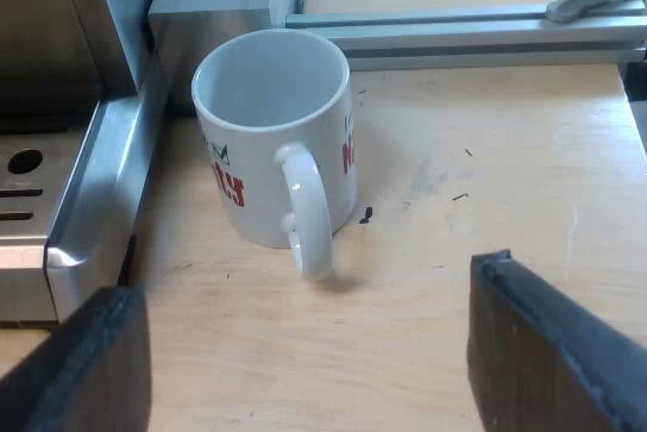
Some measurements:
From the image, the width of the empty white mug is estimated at 7.4 cm.
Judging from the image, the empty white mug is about 11.9 cm long.
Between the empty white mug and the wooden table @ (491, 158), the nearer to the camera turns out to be the empty white mug.
